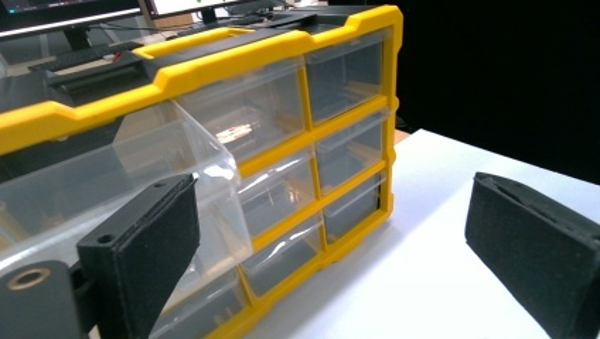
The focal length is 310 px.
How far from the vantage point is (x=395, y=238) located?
0.47 metres

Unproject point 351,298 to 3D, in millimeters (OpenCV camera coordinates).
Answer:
(65, 167, 394)

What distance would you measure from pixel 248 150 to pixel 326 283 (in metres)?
0.23

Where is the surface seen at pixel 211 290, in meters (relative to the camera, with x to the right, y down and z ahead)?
(-0.092, 0.124, 0.314)

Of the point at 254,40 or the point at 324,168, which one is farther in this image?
the point at 324,168

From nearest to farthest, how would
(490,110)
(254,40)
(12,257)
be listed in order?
(12,257) → (254,40) → (490,110)

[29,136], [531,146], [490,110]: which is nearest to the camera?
[29,136]

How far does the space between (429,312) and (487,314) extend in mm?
65

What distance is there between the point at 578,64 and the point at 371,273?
2.338 feet

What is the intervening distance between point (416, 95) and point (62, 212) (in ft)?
3.56

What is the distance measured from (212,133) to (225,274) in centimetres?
15.4

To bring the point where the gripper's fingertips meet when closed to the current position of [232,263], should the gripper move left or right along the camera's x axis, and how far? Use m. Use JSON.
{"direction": "left", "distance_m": 0.052}

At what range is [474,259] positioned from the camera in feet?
1.37

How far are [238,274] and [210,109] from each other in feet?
0.59

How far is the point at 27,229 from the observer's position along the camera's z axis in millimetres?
170

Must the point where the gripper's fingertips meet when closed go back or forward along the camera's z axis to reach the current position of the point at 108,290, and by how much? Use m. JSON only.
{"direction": "back", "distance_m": 0.051}

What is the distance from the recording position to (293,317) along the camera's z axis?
0.38m

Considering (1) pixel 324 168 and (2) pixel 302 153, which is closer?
(2) pixel 302 153

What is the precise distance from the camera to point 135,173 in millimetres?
194

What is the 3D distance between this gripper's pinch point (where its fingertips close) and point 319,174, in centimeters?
24.5

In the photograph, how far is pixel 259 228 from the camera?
336 millimetres

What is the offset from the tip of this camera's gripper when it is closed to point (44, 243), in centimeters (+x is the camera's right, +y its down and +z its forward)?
(-10.7, 2.1, 0.2)

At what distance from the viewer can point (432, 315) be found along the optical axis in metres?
0.36

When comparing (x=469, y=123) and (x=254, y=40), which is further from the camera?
(x=469, y=123)

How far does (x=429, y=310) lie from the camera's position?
1.210ft

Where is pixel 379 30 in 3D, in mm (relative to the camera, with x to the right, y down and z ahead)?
(83, -146, 321)

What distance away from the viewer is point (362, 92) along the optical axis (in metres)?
0.36
